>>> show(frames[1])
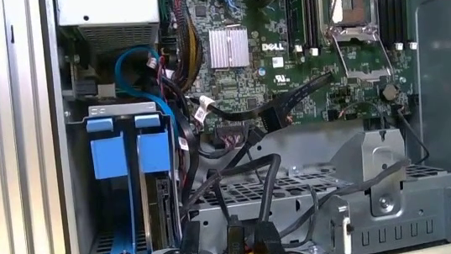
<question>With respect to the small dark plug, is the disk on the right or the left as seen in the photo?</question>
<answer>Left.</answer>
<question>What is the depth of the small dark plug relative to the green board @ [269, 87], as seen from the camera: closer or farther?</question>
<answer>Closer.</answer>
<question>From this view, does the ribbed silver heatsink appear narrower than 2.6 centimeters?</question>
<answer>No.</answer>
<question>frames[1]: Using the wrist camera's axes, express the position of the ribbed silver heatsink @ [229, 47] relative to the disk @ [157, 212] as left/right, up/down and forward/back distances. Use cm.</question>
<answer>6.1 centimeters to the right, 14.8 centimeters up and 13.1 centimeters forward.</answer>
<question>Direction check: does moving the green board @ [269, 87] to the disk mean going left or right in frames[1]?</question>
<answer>Left.</answer>
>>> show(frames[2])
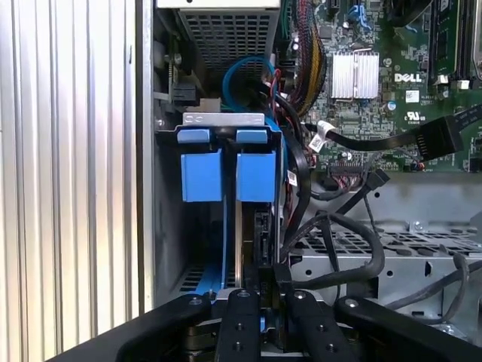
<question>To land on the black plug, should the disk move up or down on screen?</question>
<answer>Down.</answer>
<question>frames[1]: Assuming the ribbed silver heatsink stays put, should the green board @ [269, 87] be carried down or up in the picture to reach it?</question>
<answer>Up.</answer>
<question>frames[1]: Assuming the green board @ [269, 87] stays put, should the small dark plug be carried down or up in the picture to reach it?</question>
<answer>Up.</answer>
